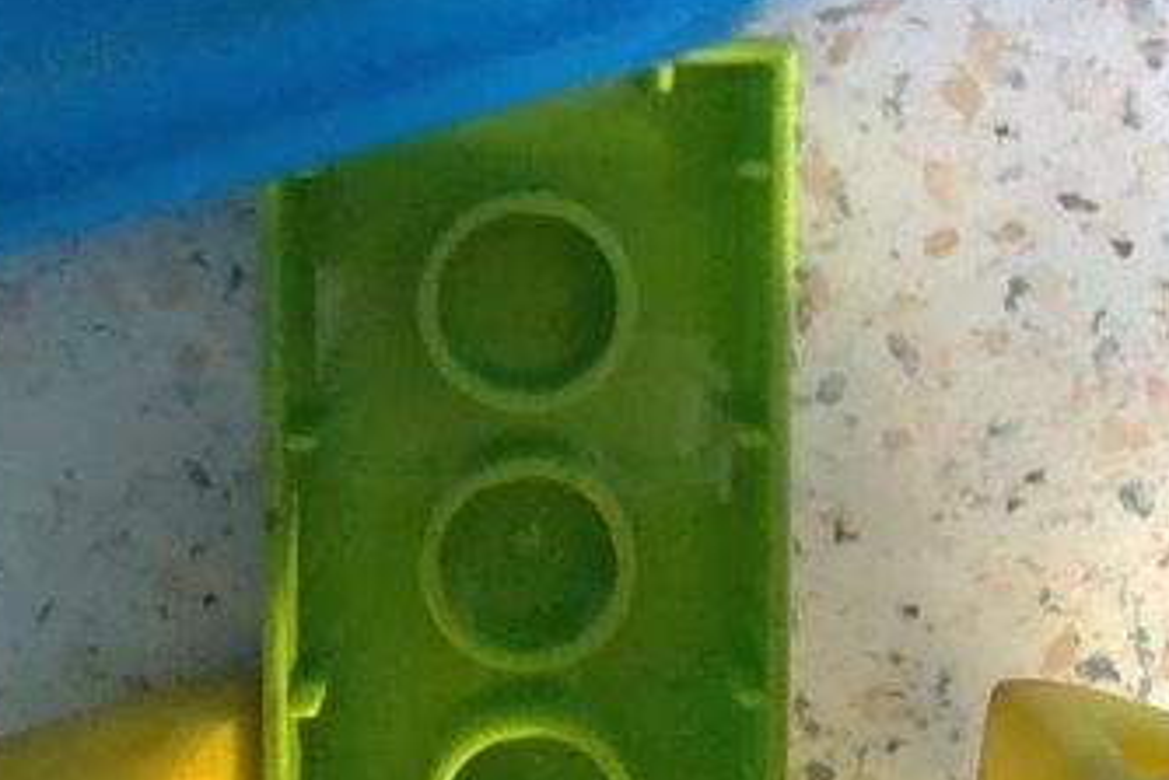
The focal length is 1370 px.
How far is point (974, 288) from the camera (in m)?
0.10
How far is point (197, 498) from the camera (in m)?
0.09
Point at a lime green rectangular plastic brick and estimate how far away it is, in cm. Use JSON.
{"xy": [530, 306], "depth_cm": 8.4}
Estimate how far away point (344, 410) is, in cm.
8.5
